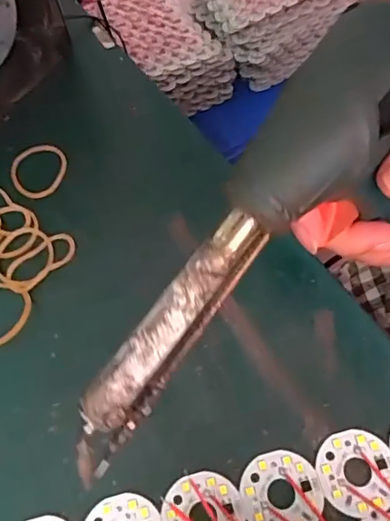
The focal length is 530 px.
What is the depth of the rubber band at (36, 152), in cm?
29.7
